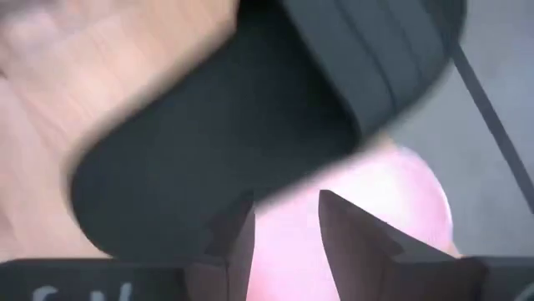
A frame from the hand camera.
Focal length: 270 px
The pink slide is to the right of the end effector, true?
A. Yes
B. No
A
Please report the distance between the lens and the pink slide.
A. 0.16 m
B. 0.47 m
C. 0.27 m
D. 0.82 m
A
